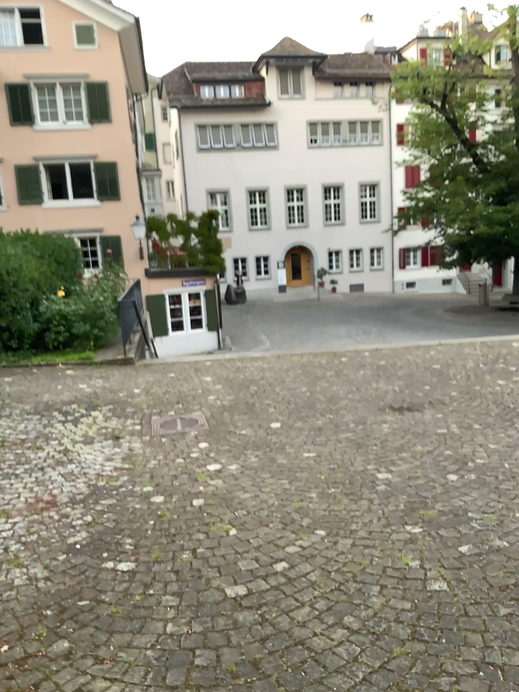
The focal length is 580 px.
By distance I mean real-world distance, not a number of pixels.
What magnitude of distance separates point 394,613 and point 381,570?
14.5 inches

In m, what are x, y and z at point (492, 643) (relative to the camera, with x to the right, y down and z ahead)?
(0.93, 1.20, 2.32)

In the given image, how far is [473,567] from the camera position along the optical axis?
2900 mm

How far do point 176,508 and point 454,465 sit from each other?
2078 millimetres

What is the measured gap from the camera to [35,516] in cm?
383

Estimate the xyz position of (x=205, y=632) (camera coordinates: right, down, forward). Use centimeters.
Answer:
(-24, 125, 252)

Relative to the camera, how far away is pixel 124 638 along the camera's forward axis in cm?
251

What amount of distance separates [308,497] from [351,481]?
0.42 meters

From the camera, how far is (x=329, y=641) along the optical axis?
2.42 m

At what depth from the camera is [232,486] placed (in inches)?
166

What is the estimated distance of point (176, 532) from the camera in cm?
352

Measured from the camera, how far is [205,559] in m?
3.16

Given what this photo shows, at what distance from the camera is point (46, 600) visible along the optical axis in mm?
2828

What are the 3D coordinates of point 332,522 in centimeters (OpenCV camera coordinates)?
(44, 108, 352)

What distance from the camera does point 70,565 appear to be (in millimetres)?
3162
